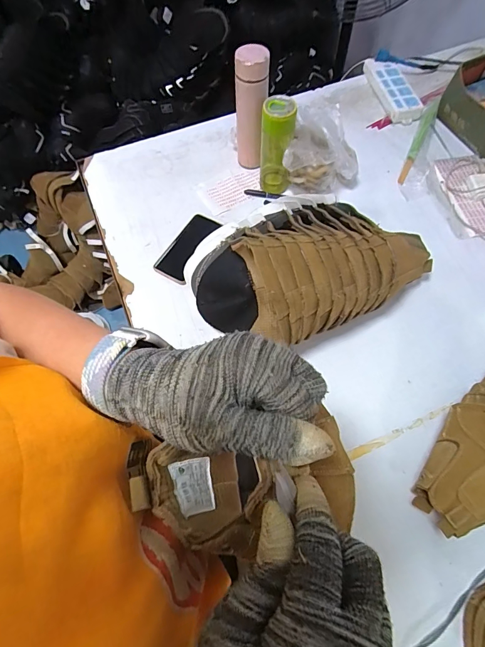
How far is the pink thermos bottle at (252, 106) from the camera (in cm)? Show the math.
Edge pixels: (252, 44), (252, 169)
Physical size ≈ 26.2 cm
Apparent size = 169 - 44 = 125 px
Focal length ≈ 360 px
Depth = focal length · physical size / apparent size = 360 · 26.2 / 125 = 75.5 cm
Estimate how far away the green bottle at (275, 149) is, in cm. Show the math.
Edge pixels: (280, 95), (272, 194)
Physical size ≈ 20.3 cm
Apparent size = √((280 - 272)² + (194 - 95)²) = 99 px
Depth = focal length · physical size / apparent size = 360 · 20.3 / 99 = 73.8 cm
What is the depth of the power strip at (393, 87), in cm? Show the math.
Edge pixels: (372, 58), (410, 123)
Physical size ≈ 19.7 cm
Apparent size = √((410 - 372)² + (123 - 58)²) = 75 px
Depth = focal length · physical size / apparent size = 360 · 19.7 / 75 = 94.6 cm
